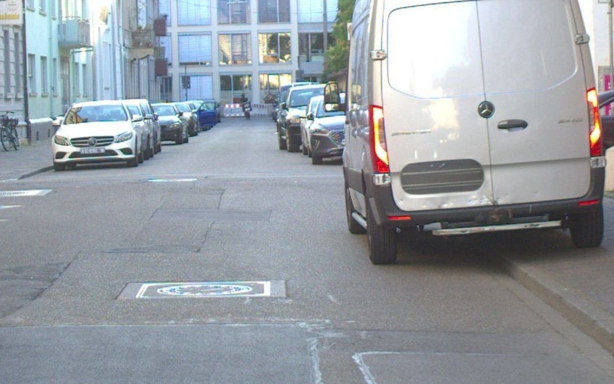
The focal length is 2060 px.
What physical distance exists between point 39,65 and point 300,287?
48.6m

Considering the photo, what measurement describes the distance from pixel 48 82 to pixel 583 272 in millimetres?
52518

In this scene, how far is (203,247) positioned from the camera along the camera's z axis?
777 inches

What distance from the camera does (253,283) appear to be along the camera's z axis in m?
16.2

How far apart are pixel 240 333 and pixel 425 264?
18.3 ft

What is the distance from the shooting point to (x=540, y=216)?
17028mm

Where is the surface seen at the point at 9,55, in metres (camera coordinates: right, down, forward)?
(-8.09, -3.69, 55.72)

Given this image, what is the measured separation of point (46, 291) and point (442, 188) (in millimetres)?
3430

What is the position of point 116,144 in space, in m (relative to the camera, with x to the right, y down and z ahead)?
(-4.05, -1.00, 43.52)

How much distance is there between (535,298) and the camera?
15056 mm

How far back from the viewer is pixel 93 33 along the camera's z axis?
247ft

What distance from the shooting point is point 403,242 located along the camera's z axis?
17489mm

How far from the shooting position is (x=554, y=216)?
55.8ft

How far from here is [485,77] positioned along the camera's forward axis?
55.6 feet

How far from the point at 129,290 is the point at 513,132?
3.51 meters

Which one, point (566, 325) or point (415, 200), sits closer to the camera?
point (566, 325)

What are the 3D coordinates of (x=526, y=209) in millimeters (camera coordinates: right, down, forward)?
(1799, 142, 16964)

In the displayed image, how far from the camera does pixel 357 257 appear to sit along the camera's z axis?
1858cm

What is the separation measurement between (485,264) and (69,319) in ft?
16.8
